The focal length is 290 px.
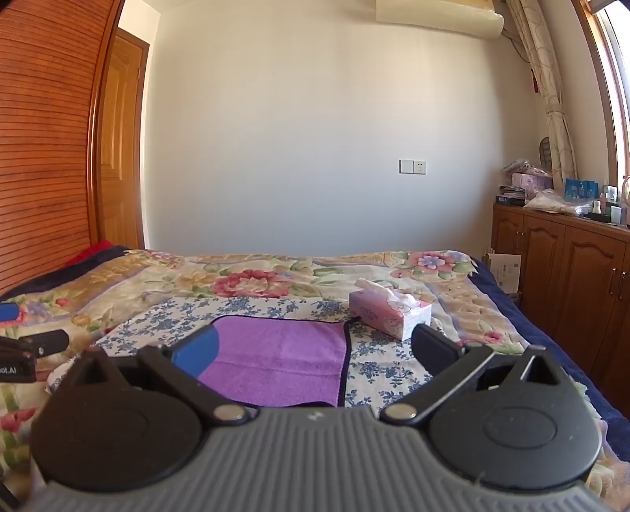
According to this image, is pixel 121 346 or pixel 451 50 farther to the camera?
pixel 451 50

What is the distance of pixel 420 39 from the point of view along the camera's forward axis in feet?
4.76

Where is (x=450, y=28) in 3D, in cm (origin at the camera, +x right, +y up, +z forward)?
(89.9, 154.0, 134.8)

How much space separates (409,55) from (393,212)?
1.07 metres

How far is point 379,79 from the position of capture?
5.130ft

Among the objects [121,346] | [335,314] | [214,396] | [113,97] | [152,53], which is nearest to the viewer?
[214,396]

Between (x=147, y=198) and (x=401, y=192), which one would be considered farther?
(x=147, y=198)

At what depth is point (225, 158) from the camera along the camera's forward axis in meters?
1.78

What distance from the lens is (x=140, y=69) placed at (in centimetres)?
156.2

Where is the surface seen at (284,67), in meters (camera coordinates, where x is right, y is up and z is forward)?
(-0.206, 1.238, 1.599)

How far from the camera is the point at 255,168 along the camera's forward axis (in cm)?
178.0

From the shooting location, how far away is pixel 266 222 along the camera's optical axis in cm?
185.6

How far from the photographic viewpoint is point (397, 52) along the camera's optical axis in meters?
1.50

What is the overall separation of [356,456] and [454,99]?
2.03m

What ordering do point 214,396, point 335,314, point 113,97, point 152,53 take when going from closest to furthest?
point 214,396 → point 335,314 → point 113,97 → point 152,53

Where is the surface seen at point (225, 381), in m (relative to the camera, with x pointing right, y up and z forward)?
(-0.131, -0.178, 0.380)

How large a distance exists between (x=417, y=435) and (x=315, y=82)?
1.93 meters

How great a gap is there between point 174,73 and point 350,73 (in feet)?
4.23

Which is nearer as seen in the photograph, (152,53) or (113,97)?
(113,97)

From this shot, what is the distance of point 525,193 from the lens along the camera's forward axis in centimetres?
131.6

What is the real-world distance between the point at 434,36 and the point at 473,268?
1.63 metres

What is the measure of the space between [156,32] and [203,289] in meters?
2.30

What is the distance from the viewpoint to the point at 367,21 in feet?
4.77
